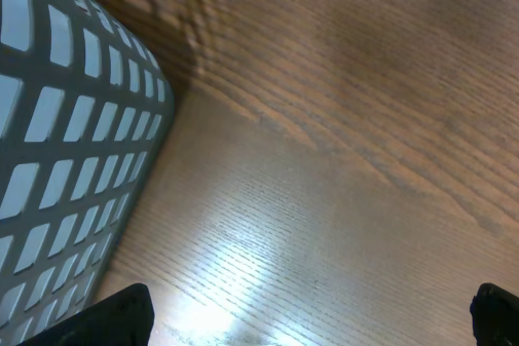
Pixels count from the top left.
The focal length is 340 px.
Determine whether the grey basket at pixel <76, 101> is positioned to the right of the gripper in the frame. Write 1 for yes and 0 for no. 0
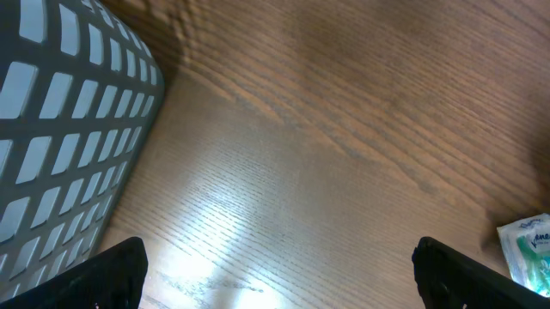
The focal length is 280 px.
Determine whether the grey basket at pixel <82, 84> is positioned to the right of the gripper in the frame. Write 1 for yes and 0 for no. 0
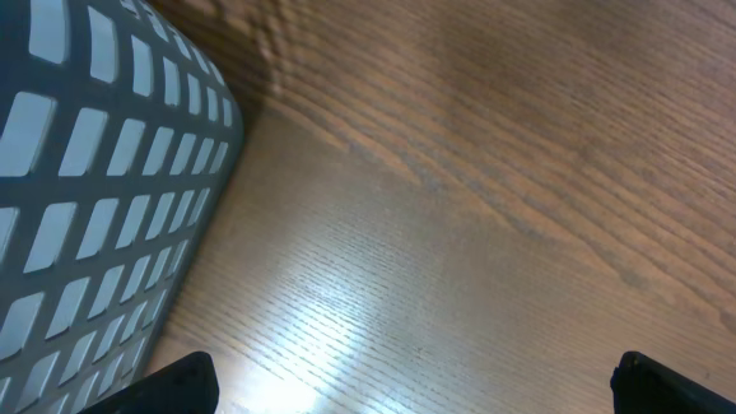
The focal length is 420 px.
Determine whether the grey basket at pixel <122, 129> is positioned to the right of the gripper in the frame. Write 1 for yes and 0 for no. 0
